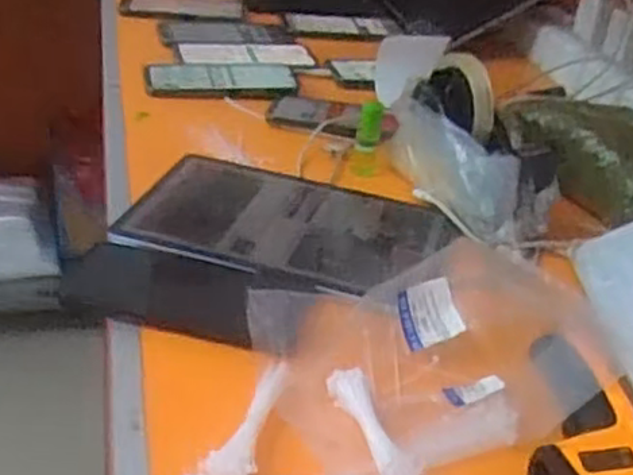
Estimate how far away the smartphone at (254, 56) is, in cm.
101.5
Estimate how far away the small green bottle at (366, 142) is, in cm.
79.7
